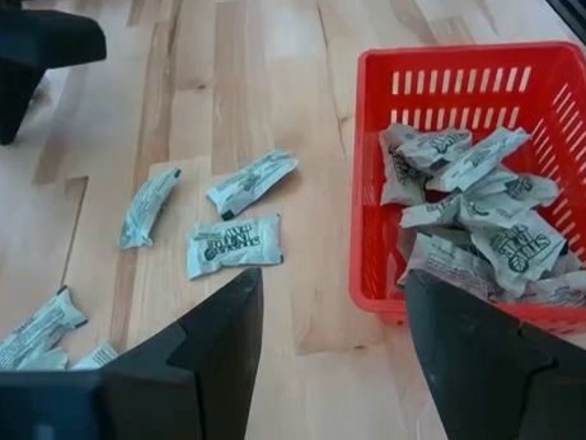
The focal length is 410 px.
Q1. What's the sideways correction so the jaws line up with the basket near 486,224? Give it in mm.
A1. 73 right

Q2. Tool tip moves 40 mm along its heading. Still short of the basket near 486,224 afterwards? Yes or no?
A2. Yes

